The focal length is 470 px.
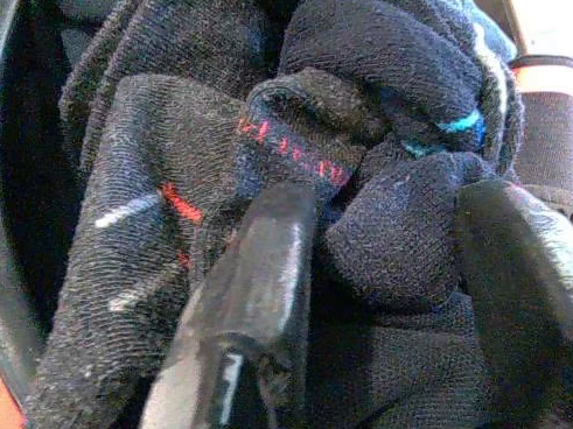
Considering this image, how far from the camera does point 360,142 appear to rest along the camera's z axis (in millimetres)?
112

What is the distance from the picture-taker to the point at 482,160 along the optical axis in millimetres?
107

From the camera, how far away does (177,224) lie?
10.2cm

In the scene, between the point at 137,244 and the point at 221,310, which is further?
the point at 137,244

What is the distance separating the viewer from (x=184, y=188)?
105 millimetres

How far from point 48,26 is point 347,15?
101mm

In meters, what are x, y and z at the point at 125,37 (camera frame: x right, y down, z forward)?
(-0.041, -0.045, 0.122)

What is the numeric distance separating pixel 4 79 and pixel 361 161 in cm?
10.3

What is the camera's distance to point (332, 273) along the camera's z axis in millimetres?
97

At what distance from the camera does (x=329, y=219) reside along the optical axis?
10.1cm

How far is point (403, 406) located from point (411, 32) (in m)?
0.08

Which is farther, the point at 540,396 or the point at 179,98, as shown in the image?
the point at 179,98

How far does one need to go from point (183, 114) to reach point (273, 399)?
0.248 feet

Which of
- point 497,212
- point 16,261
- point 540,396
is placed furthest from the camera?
point 16,261

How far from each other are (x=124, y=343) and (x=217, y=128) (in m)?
0.05

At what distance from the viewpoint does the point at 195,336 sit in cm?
6.1

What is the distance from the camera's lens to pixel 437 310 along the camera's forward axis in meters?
0.10

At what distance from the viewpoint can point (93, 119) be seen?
12.7cm

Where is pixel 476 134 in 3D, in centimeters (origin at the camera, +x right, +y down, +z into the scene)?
(4.5, -1.9, 10.8)

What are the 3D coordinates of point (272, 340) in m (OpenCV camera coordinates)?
(-0.002, 0.015, 0.058)

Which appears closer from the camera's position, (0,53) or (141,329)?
(141,329)

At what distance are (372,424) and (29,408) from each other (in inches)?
2.48

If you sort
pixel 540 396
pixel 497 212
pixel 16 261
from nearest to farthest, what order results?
1. pixel 540 396
2. pixel 497 212
3. pixel 16 261
